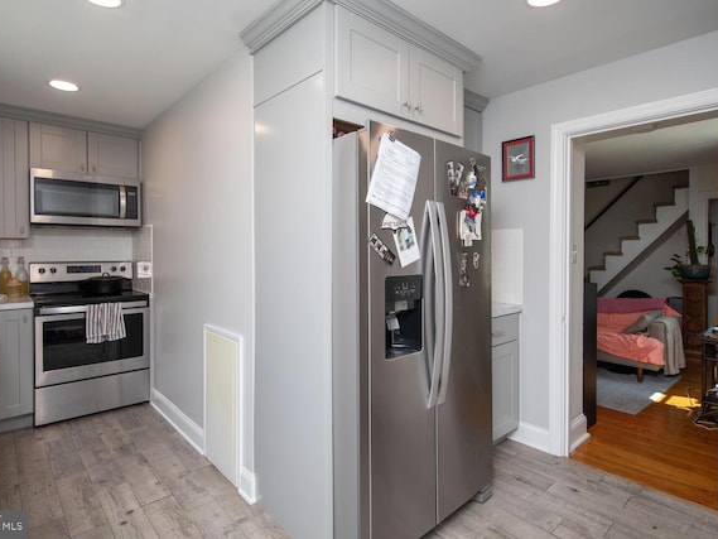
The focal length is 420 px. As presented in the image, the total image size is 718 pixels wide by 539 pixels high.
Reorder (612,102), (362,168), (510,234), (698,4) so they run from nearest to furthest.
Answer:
(362,168), (698,4), (612,102), (510,234)

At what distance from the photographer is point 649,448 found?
286 cm

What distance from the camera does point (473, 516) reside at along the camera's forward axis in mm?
2094

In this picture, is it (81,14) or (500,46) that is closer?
(81,14)

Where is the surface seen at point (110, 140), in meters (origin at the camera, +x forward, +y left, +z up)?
(3.46, 2.08, 1.08)

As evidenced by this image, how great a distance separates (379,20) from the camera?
1845 mm

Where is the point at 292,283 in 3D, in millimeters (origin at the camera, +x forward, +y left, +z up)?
(1881, 301, -62)

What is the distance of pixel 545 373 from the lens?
9.10 ft

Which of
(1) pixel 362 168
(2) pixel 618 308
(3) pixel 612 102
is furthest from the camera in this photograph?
(2) pixel 618 308

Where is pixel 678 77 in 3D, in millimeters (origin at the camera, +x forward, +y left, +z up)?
(2247, -1652, 995)

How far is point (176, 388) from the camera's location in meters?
3.02

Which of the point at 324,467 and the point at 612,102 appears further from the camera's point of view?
the point at 612,102

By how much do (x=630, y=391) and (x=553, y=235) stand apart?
7.58 feet

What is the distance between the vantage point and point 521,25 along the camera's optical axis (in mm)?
2046

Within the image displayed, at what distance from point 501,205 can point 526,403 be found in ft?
4.45

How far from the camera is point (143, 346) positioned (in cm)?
340

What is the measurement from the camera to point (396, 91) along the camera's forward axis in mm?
1969

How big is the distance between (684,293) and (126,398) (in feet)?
21.2

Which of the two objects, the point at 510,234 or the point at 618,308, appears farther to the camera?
the point at 618,308

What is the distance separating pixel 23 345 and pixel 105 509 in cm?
151

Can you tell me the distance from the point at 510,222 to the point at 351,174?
66.8 inches

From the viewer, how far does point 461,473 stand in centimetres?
204

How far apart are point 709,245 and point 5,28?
718 cm
